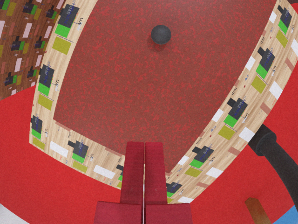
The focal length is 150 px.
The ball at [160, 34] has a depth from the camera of twenty-five centimetres.
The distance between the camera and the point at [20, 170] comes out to one hundred forty-six centimetres.
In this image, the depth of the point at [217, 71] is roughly thirty-two centimetres.
